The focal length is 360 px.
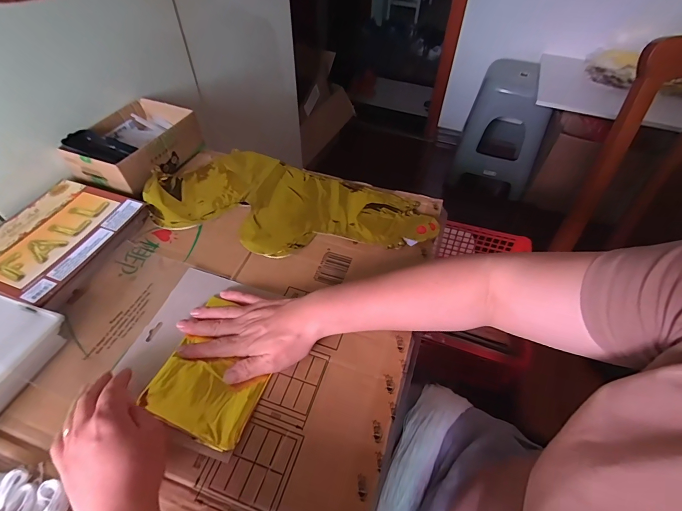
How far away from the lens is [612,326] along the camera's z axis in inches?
10.45

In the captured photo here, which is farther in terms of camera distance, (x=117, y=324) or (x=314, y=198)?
(x=314, y=198)

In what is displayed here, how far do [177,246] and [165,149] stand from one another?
19.4cm

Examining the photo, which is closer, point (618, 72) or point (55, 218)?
point (55, 218)

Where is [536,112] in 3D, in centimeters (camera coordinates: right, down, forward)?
(90.0, -66.0, 164.4)

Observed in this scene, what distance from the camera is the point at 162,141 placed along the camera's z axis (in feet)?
1.947

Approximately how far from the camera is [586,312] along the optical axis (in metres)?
0.283

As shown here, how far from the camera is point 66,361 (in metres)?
0.405

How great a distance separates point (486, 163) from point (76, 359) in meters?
1.986

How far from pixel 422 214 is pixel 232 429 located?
0.413m

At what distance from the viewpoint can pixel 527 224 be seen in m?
2.166

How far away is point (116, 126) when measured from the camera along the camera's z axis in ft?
2.083

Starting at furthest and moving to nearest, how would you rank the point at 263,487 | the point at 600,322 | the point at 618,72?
the point at 618,72 → the point at 263,487 → the point at 600,322

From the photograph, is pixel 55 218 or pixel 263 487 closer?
pixel 263 487

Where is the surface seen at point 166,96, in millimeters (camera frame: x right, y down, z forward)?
(-372, -340, 761)

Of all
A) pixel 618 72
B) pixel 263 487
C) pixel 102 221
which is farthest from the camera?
pixel 618 72

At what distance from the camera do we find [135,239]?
53.6 cm

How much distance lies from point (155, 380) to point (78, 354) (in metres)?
0.104

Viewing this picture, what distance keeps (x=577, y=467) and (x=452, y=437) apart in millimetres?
333

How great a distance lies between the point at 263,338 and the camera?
15.44 inches

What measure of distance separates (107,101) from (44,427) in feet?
1.825

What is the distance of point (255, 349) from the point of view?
1.287 feet

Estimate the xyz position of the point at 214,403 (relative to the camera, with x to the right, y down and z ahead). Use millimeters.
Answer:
(-133, 156, 376)
